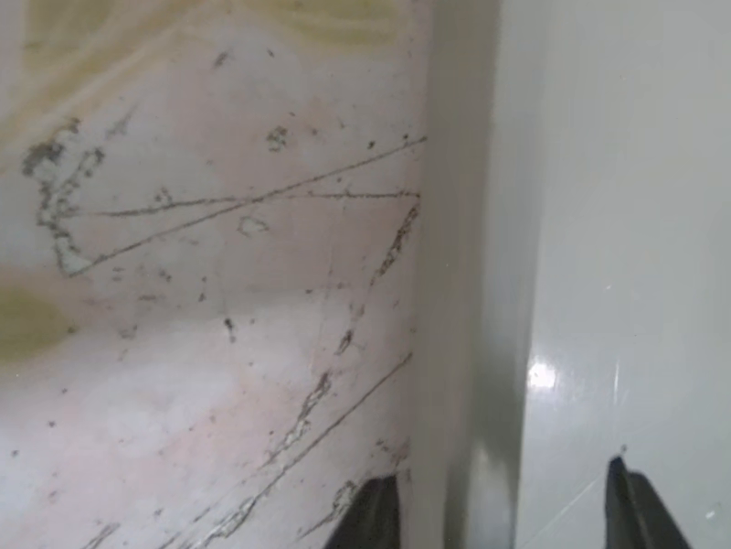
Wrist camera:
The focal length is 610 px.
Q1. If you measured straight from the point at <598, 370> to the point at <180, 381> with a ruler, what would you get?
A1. ~103 millimeters

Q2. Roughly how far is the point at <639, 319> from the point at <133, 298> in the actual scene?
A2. ~123 millimeters

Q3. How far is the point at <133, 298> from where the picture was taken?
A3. ~126 millimeters

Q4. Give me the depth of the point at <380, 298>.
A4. ~141 millimeters

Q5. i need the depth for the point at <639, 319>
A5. ~164 millimeters

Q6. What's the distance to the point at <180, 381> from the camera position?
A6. ~134 millimeters

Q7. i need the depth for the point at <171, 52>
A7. ~114 millimeters

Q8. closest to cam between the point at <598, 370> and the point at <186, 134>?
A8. the point at <186, 134>

